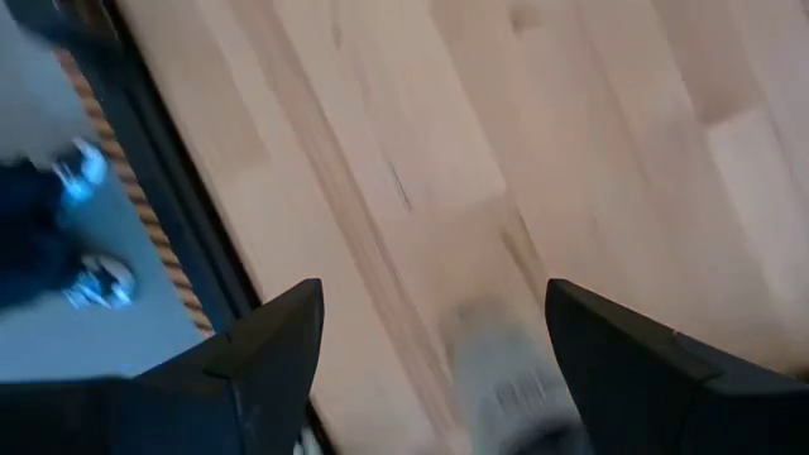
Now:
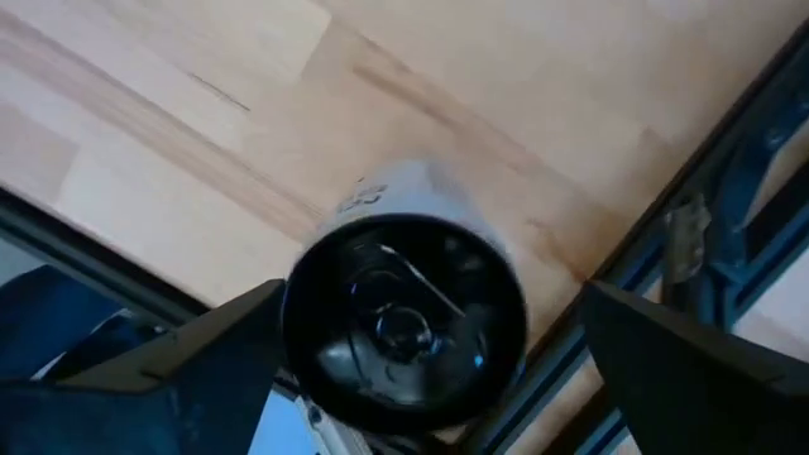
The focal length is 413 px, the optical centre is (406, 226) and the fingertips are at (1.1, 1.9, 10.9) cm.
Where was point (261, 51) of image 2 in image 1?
[445, 177]
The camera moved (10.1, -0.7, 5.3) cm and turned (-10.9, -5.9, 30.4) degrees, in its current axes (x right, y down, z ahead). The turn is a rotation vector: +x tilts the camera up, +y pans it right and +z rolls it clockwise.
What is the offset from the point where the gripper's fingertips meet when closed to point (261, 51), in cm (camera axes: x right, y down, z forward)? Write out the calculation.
Match in image 1: (445, 177)
Lens distortion: small
With the camera's turn undone = (445, 177) rotated by (10.9, 5.9, -30.4) degrees = (436, 72)
Parallax in x = 436 − 261 = 175 px
Pixels from centre = 436 − 406 = 30 px
Depth = (focal length × move right − pixels from centre × move ahead) / parallax = (413 × 10.1 − 30 × 5.3) / 175 = (4171.3 − 159) / 175 = 4012.3 / 175 = 22.9 cm
Right of the camera = (x − centre x) × depth / focal length = (261 − 406) × 22.9 / 413 = -8.0 cm
Down from the camera = (y − centre y) × depth / focal length = (51 − 226) × 22.9 / 413 = -9.7 cm
Offset = (right, down, depth) − fingertips = (-8.0, -9.7, 22.9) − (1.1, 1.9, 10.9) = (-9.1, -11.6, 12.0) cm
Between the fingers? no
